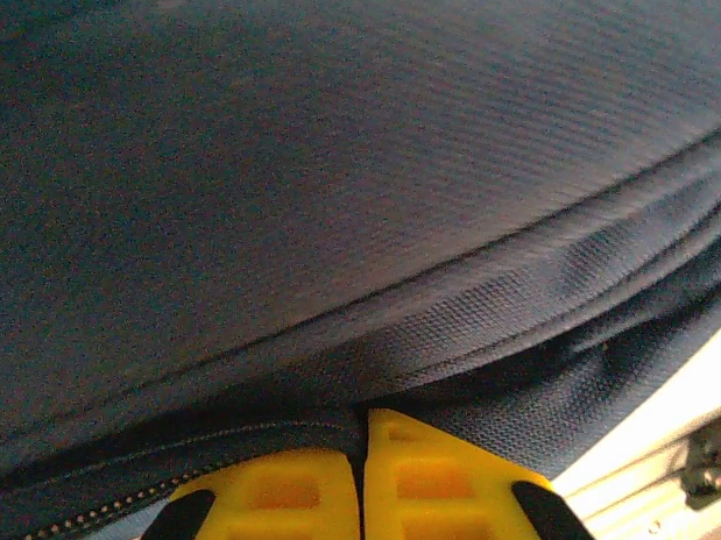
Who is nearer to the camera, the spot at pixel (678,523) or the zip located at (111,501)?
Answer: The zip located at (111,501).
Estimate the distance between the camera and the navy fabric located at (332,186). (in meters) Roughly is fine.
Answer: 0.06 m.
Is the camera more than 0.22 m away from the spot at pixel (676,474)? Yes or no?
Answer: Yes.
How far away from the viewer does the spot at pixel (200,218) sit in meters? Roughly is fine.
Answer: 0.06 m.
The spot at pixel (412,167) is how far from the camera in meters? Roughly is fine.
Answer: 0.07 m.
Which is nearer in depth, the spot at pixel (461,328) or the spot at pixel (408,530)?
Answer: The spot at pixel (408,530).
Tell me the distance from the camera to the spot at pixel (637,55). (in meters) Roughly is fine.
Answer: 0.07 m.
